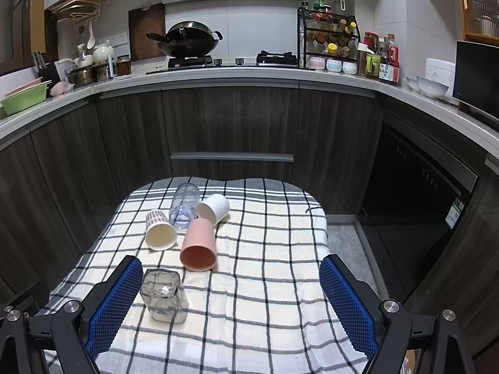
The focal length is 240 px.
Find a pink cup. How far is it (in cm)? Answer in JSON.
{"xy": [199, 249], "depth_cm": 47.8}
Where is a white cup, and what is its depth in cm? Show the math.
Pixel: (213, 208)
Edges: (205, 198), (223, 218)
Size in pixels = sqrt((223 - 205)**2 + (218 - 198)**2) = 27 px
Actual size ~ 6.6 cm
Depth = focal length * actual size / size in pixels = 240 * 6.6 / 27 = 58.7 cm
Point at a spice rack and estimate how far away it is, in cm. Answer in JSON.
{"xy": [310, 28], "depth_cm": 99.3}
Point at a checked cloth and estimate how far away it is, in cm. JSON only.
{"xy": [262, 349], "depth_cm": 31.7}
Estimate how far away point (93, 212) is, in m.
1.048
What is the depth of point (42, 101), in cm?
87.8
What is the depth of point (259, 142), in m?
1.035
